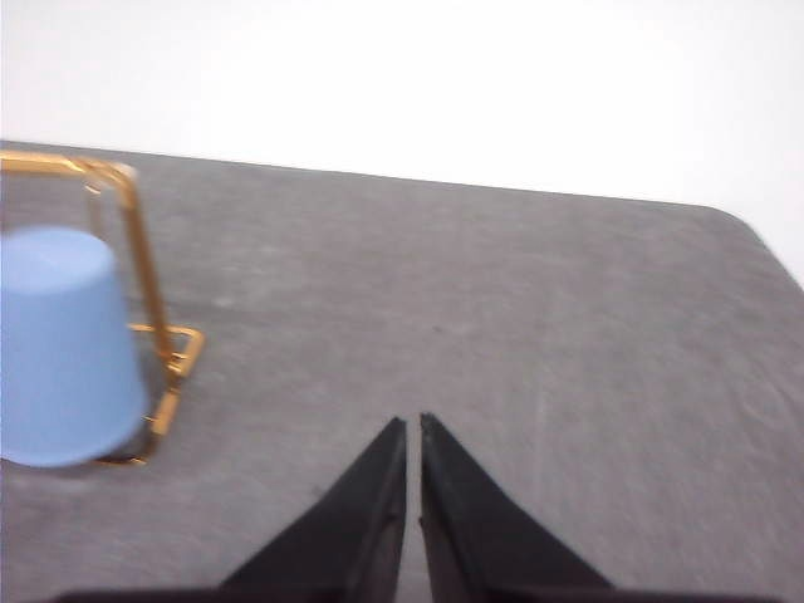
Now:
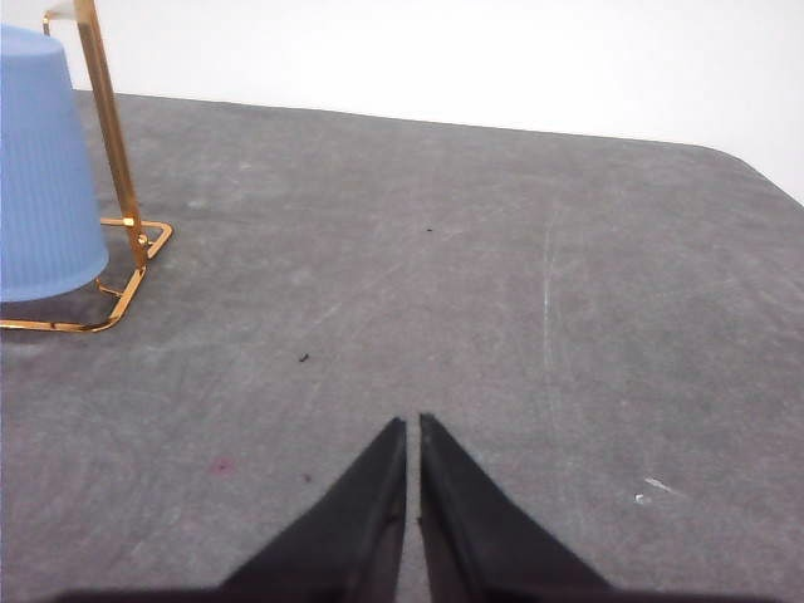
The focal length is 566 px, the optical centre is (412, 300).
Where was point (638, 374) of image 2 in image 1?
[618, 508]
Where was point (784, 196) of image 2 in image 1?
[785, 274]
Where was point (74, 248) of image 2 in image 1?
[120, 410]
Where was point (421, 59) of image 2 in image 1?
[435, 127]
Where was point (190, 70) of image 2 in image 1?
[215, 135]
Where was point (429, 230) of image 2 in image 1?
[436, 330]
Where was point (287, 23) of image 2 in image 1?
[307, 94]
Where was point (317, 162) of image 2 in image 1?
[334, 243]
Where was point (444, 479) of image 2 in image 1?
on the gripper
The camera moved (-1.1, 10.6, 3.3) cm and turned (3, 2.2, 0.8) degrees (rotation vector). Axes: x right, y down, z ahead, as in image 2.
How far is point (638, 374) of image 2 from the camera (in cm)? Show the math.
Same point in image 1: (618, 508)
Lens distortion: small
Without the rotation = (618, 508) rotated by (-3, -2.2, -0.8) degrees = (601, 536)
Parallax in y = 536 - 374 = 162 px
Pixels from centre = 536 - 300 = 236 px
Depth = (focal length · move down - pixels from centre · move ahead) / parallax = (566 · 10.6 - 236 · 3.3) / 162 = (5999.6 - 778.8) / 162 = 5220.8 / 162 = 32.2 cm
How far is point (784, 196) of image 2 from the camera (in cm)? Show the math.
Same point in image 1: (785, 274)
Lens distortion: small
Without the rotation = (785, 274) rotated by (-3, -2.2, -0.8) degrees = (754, 299)
Parallax in y = 299 - 196 = 103 px
Pixels from centre = 299 - 300 = -1 px
Depth = (focal length · move down - pixels from centre · move ahead) / parallax = (566 · 10.6 - (-1) · 3.3) / 103 = (5999.6 - (-3.3)) / 103 = 6002.9 / 103 = 58.3 cm
